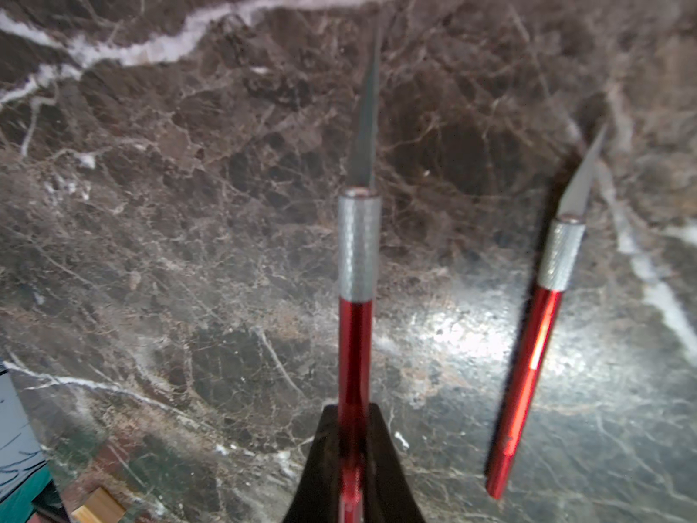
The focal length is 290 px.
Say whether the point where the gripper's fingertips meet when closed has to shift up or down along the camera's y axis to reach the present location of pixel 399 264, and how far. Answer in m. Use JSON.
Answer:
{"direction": "up", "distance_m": 0.047}

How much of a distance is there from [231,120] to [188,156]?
25mm

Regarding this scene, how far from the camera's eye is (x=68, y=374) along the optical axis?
201mm

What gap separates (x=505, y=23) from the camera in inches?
2.98

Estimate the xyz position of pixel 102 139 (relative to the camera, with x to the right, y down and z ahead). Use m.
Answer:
(-0.105, -0.049, 0.125)

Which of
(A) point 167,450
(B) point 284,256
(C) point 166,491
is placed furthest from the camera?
(C) point 166,491

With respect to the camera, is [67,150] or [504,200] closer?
[504,200]

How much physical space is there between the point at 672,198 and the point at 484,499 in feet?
0.445

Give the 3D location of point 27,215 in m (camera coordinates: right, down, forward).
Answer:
(-0.170, -0.023, 0.155)

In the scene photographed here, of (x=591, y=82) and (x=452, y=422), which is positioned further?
(x=452, y=422)

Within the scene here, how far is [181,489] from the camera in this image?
214mm

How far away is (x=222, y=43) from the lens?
9.7cm

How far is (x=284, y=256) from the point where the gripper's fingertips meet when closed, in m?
0.062

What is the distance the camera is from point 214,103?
4.16 inches

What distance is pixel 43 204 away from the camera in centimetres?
14.9

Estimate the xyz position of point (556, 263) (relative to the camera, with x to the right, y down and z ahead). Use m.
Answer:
(0.063, 0.000, 0.087)

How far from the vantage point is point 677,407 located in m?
0.099

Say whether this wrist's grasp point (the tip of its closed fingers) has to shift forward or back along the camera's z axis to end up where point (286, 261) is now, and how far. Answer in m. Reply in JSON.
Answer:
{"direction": "forward", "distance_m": 0.025}

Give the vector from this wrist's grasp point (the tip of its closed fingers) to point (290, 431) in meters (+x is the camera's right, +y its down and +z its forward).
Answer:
(-0.032, 0.037, 0.062)

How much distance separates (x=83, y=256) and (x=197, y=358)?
0.254 feet

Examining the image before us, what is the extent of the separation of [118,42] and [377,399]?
0.553ft

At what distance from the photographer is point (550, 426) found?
115 millimetres

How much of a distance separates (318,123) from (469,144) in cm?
4.9

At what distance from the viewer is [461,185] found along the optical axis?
3.65 inches

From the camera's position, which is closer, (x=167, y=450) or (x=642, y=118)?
(x=642, y=118)

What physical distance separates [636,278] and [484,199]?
51 millimetres

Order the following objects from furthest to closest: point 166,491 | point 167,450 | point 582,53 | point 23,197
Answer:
point 166,491
point 167,450
point 23,197
point 582,53
